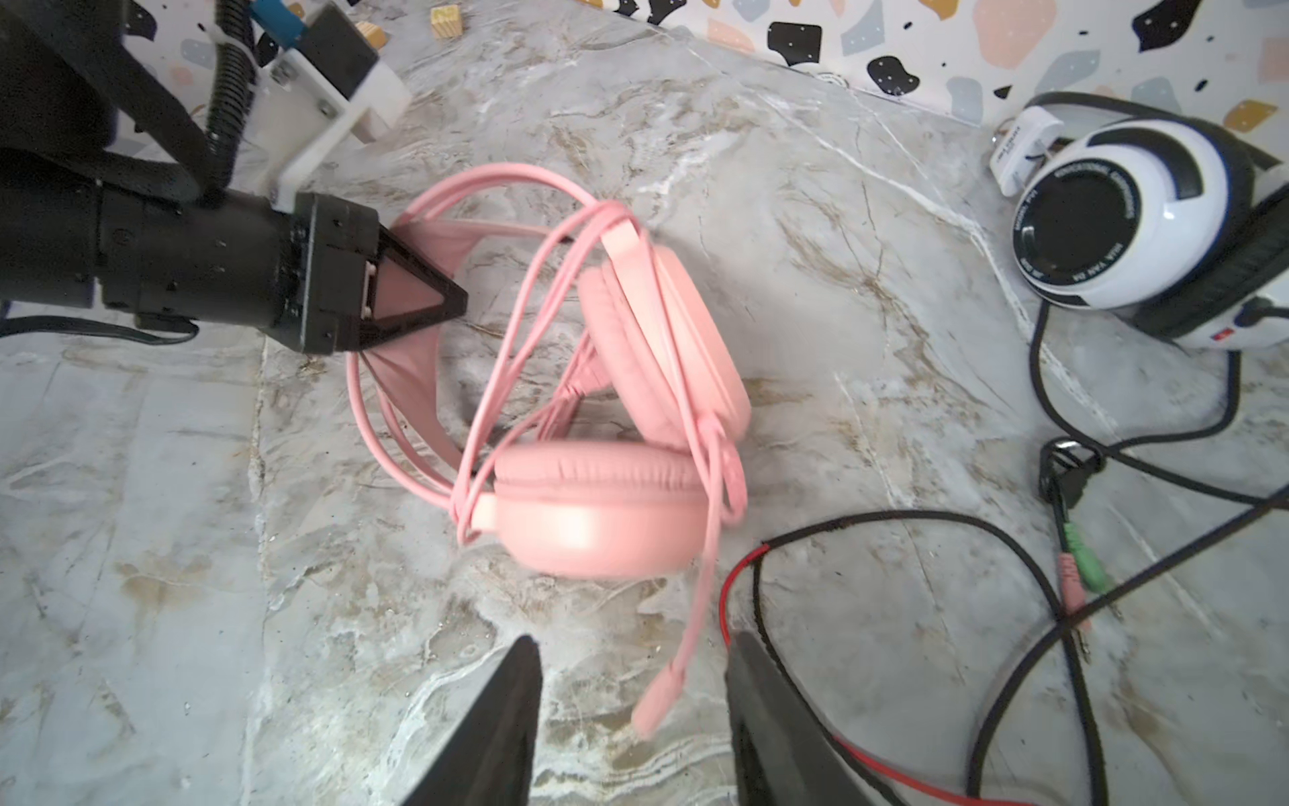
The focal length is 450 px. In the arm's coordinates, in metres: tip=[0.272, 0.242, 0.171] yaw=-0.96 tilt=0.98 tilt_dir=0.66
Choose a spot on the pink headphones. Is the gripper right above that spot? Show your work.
Pink headphones: pixel (597, 510)
Spot straight below the gripper: (651, 663)
Offset right in the picture ≈ -0.016 m
Offset up in the picture ≈ 0.047 m
Picture right, in the arm's axes = (cos(yaw), sin(yaw)) = (cos(-0.96), sin(-0.96)) = (0.574, -0.819)
Picture up, in the arm's axes = (-sin(yaw), cos(yaw)) = (0.819, 0.574)
Move = offset right · picture right + offset up · picture up = -0.016 · (0.574, -0.819) + 0.047 · (0.819, 0.574) = (0.029, 0.040) m
New position = tip + move = (0.272, 0.242) + (0.029, 0.040) = (0.301, 0.282) m
Length of the move = √(0.029² + 0.040²) = 0.049 m
Lined up (within 0.02 m)? 0.049 ≥ 0.02, so no
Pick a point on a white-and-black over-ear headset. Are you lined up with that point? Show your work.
White-and-black over-ear headset: pixel (1138, 225)
Spot straight below the gripper: (651, 663)
Offset right in the picture ≈ 0.265 m
Offset up in the picture ≈ 0.188 m
Picture right, in the arm's axes = (cos(yaw), sin(yaw)) = (cos(-0.96), sin(-0.96)) = (0.574, -0.819)
Picture up, in the arm's axes = (-sin(yaw), cos(yaw)) = (0.819, 0.574)
Move = offset right · picture right + offset up · picture up = 0.265 · (0.574, -0.819) + 0.188 · (0.819, 0.574) = (0.306, -0.109) m
New position = tip + move = (0.272, 0.242) + (0.306, -0.109) = (0.578, 0.133) m
Length of the move = √(0.306² + (-0.109)²) = 0.325 m
Lined up (within 0.02 m)? 0.325 ≥ 0.02, so no
